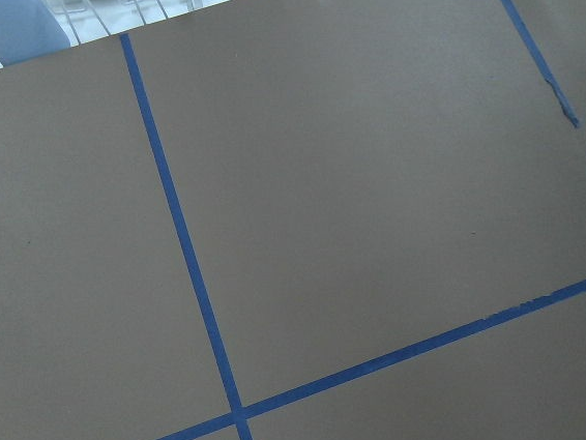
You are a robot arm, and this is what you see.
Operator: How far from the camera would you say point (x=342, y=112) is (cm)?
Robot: approx. 49 cm
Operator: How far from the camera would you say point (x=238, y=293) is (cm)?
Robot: approx. 44 cm
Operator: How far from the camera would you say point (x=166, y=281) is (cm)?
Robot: approx. 44 cm
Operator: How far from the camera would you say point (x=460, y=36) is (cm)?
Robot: approx. 51 cm
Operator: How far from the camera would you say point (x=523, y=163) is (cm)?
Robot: approx. 48 cm
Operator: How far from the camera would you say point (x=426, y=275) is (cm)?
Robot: approx. 45 cm
